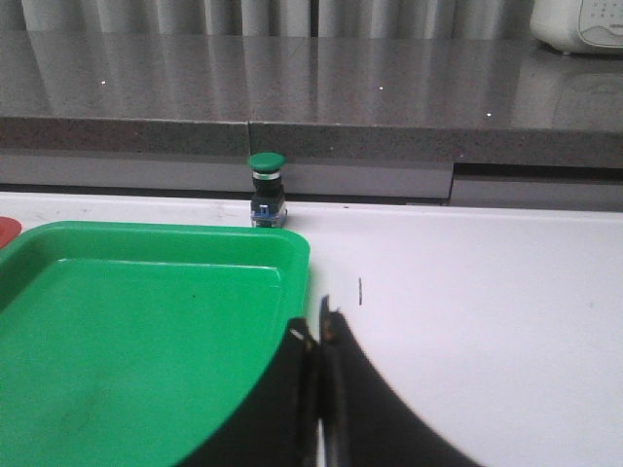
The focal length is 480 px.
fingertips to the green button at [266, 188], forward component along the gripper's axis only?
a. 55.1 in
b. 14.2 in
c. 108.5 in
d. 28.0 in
b. 14.2 in
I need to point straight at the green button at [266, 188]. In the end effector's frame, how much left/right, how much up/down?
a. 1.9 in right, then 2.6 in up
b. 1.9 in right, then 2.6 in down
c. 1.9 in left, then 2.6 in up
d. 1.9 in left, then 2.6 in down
d. 1.9 in left, then 2.6 in down
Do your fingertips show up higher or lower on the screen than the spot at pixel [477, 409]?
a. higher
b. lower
a. higher
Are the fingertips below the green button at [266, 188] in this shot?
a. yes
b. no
a. yes
